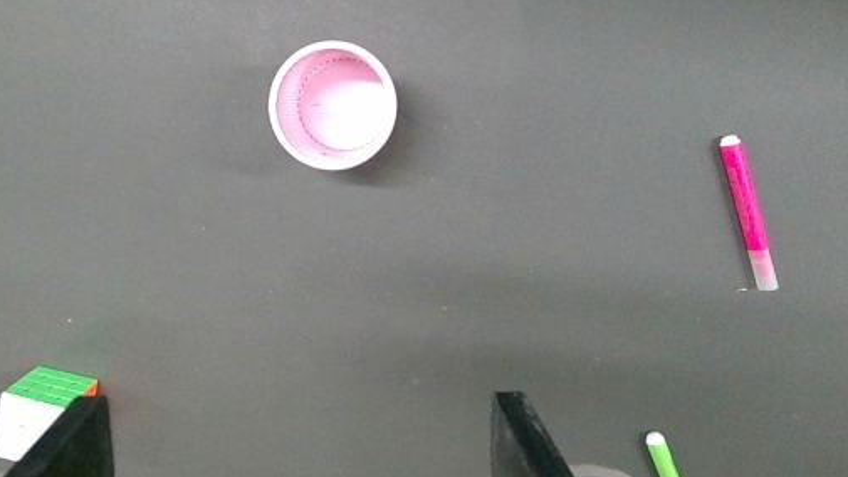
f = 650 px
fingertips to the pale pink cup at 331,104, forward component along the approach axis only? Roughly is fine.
about 38 cm
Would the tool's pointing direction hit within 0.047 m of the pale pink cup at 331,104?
no
